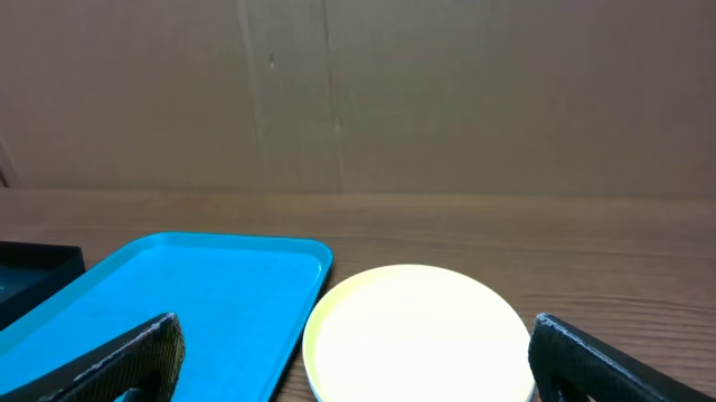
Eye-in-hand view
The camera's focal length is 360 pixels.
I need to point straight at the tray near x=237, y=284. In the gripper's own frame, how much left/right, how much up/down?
Move the gripper 0.139 m left and 0.195 m down.

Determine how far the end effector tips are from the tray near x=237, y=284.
Something like 0.363 m.

